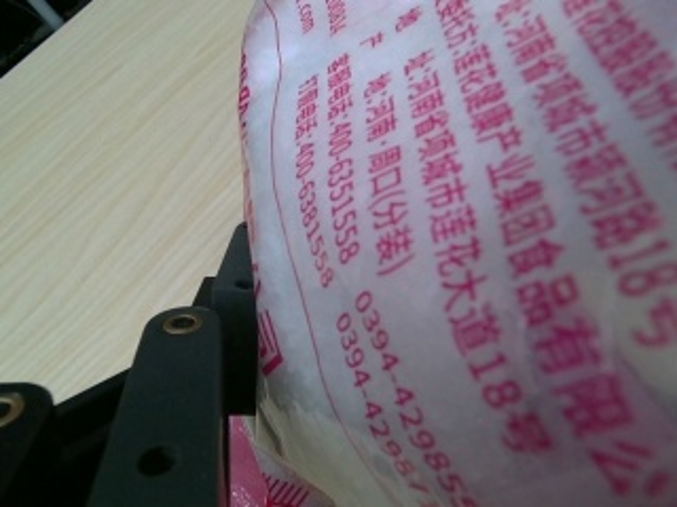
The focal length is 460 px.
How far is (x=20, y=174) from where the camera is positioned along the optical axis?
30.1cm

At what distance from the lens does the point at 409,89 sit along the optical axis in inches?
2.64

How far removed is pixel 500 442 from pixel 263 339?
44 millimetres

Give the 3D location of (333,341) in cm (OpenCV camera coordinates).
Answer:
(-0.1, 1.3, 6.8)

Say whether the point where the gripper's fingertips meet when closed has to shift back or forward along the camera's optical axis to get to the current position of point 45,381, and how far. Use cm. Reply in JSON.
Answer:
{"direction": "forward", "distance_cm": 10.6}

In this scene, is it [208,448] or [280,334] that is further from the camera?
[280,334]

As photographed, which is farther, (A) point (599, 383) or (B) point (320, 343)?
(B) point (320, 343)

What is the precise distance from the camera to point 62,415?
67 millimetres

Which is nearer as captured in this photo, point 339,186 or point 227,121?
point 339,186

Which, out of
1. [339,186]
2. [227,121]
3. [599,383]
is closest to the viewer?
[599,383]

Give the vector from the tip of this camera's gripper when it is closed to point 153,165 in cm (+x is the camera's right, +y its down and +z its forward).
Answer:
(-11.4, -5.4, 15.4)

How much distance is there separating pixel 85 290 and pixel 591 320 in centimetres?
24.9

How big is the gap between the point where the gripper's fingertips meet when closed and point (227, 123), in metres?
0.185

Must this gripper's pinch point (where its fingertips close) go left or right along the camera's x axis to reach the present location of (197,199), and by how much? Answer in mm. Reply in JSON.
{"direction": "left", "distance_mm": 80}

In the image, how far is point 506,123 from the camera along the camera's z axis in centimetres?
5.7

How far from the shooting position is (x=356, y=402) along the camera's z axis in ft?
0.215

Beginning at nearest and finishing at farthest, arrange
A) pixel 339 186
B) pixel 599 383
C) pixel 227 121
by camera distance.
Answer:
pixel 599 383
pixel 339 186
pixel 227 121

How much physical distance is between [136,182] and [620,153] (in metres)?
0.263

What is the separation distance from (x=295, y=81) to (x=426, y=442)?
0.210 feet

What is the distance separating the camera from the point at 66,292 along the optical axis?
0.241 meters

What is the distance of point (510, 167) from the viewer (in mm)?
56

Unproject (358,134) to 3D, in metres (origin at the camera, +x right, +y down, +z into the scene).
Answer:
(0.003, -0.018, 0.071)

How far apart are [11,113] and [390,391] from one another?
0.404m

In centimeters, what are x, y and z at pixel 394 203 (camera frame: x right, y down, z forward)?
(0.8, -0.7, 6.3)

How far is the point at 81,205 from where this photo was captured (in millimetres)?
268

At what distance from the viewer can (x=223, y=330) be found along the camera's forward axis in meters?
0.087

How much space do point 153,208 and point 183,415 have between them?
21.3 centimetres
